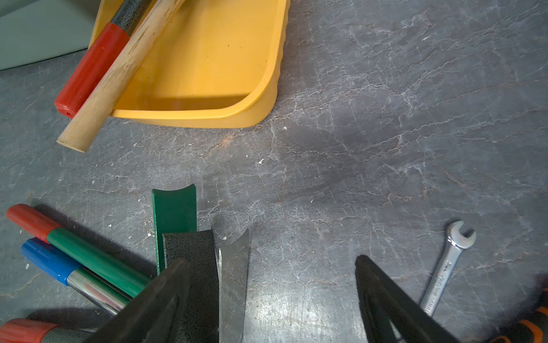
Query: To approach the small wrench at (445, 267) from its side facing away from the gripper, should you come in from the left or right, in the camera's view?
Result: right
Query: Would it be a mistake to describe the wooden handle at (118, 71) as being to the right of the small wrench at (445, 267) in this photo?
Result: yes
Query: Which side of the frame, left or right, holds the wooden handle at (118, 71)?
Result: left
